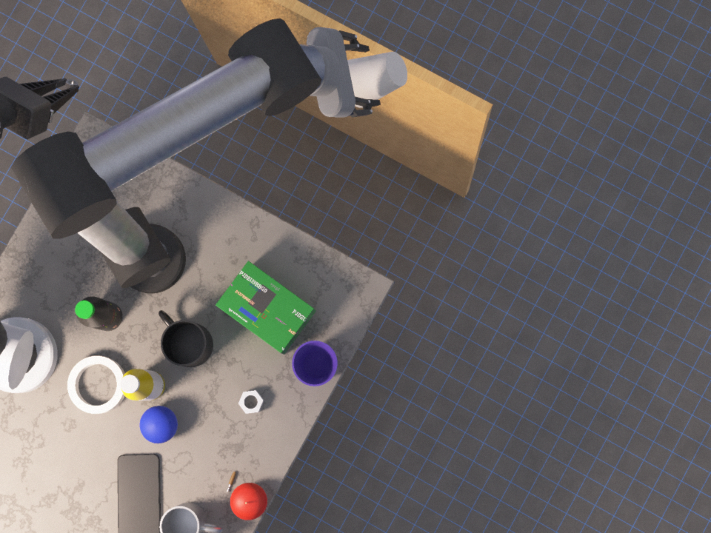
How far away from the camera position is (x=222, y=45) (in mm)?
2759

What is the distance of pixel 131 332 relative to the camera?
2.277 meters

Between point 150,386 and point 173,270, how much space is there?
22.7 centimetres

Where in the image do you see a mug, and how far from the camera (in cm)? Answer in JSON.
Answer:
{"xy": [185, 342], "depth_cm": 226.7}

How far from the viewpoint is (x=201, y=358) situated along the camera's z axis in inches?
86.51

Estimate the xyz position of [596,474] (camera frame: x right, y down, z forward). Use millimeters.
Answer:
(550, 474, 2869)

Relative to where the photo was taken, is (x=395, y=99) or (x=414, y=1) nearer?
(x=395, y=99)

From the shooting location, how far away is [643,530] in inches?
112.23

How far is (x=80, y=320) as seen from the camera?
2.153 m

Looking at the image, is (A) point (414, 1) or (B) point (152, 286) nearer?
(B) point (152, 286)

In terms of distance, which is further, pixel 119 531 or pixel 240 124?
pixel 240 124

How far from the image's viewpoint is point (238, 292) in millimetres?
2216

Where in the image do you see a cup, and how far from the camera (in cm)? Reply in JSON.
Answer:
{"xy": [314, 363], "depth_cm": 225.3}

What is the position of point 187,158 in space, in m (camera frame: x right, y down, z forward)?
(-0.399, -0.258, 2.989)

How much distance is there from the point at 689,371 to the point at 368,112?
1.293 m

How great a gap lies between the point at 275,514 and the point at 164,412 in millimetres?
768

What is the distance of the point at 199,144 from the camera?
117.77 inches

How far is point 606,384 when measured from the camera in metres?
2.890

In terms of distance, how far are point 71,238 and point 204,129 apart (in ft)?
2.285
